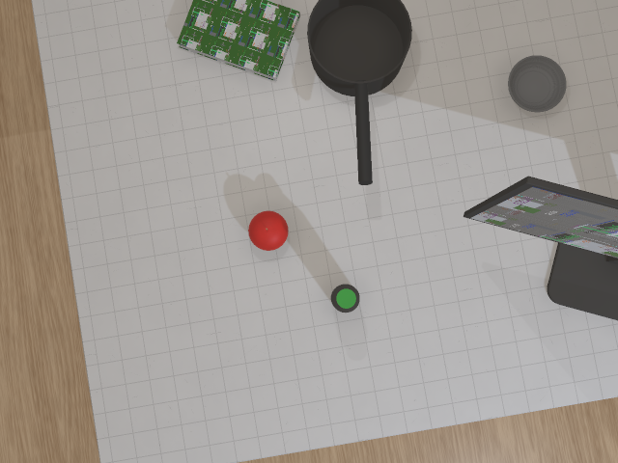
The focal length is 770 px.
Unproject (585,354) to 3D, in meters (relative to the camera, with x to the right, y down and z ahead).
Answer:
(0.465, 0.207, 1.288)

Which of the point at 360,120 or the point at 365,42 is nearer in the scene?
the point at 360,120

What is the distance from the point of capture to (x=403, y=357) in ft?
4.247

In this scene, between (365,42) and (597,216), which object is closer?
(597,216)

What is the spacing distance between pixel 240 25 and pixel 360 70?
0.221 m

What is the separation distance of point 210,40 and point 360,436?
723 mm

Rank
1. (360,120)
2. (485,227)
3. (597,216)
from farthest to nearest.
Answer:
(485,227) > (360,120) > (597,216)

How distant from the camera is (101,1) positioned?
135.3 cm

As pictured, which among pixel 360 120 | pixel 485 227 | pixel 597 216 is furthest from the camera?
pixel 485 227

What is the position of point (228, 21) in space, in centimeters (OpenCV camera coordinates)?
(-13.9, -36.2, 132.2)

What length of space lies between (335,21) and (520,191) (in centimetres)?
61.6

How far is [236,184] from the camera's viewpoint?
1.323 metres

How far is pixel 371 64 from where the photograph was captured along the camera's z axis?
1330 mm

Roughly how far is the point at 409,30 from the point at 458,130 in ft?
0.641

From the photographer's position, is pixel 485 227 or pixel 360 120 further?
pixel 485 227

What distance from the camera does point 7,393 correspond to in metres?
2.134

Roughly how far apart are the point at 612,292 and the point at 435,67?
1.599 feet

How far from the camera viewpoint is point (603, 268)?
128.9 cm

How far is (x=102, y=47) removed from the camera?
1347 millimetres

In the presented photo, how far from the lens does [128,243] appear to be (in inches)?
51.94

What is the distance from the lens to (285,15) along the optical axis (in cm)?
132.1

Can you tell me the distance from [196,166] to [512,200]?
23.94 inches

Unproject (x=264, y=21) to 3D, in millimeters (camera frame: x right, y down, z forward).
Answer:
(-77, -362, 1321)
